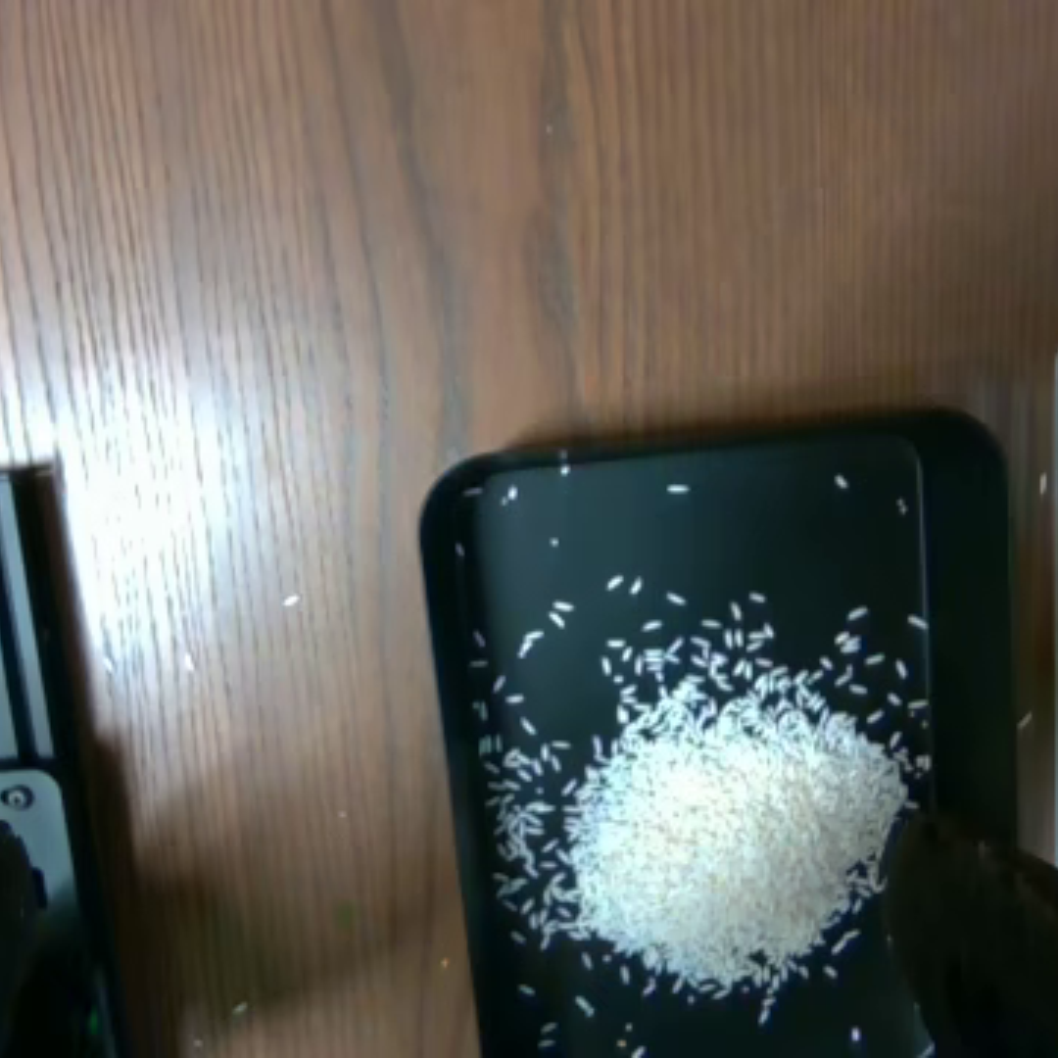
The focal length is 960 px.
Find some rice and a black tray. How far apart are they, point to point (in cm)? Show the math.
Rice: at (724, 839), depth ~ 35.9 cm
Black tray: at (489, 559), depth ~ 34.7 cm
Offset across the image ~ 13.8 cm
Depth offset = 35.9 - 34.7 = 1.2 cm
Straight-line distance = sqrt(offset across the image**2 + depth offset**2) = sqrt(13.8**2 + 1.2**2) = 13.9 cm
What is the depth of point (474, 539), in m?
0.346
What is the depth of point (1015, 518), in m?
0.343
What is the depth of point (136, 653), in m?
0.360
